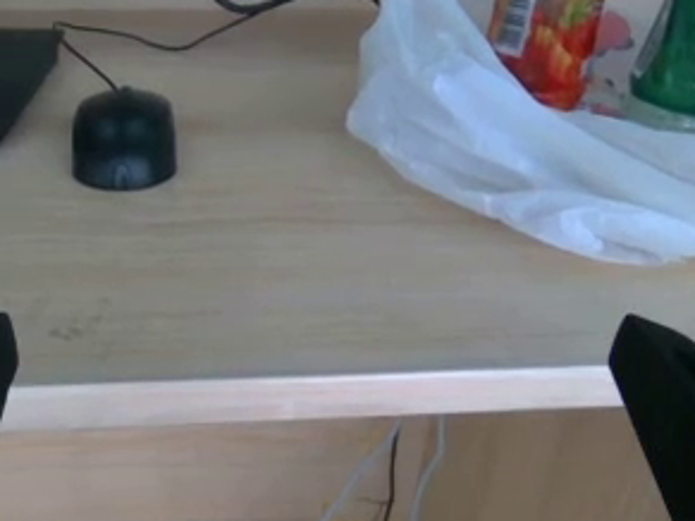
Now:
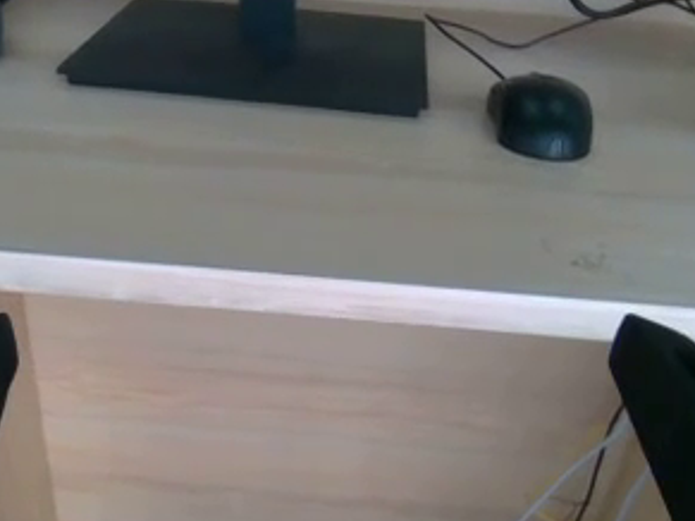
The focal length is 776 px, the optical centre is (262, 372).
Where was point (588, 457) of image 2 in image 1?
[376, 455]
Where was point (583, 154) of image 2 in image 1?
[165, 177]
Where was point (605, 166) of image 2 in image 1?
[176, 191]
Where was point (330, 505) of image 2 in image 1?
out of view
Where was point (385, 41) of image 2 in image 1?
[1, 58]
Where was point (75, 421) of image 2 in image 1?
out of view
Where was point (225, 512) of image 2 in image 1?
out of view
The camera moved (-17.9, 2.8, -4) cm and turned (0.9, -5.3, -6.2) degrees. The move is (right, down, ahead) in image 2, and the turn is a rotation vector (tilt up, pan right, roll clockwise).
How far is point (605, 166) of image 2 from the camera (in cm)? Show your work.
Same point in image 1: (176, 191)
Lens distortion: small
Without the rotation = (176, 191) rotated by (-0.9, 5.3, 6.2) degrees = (267, 200)
Shift in x = 267 - 605 = -338 px
Pixels from centre = 267 - 262 = 5 px
Depth = (focal length * move right - pixels from centre * move ahead) / shift = (776 * (-17.9) - 5 * (-4)) / (-338) = (-13890.4 - (-20)) / (-338) = -13870.4 / (-338) = 41.0 cm
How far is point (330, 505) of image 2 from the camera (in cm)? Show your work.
Same point in image 1: out of view, so can't triangulate
Estimated depth ~ 101.2 cm
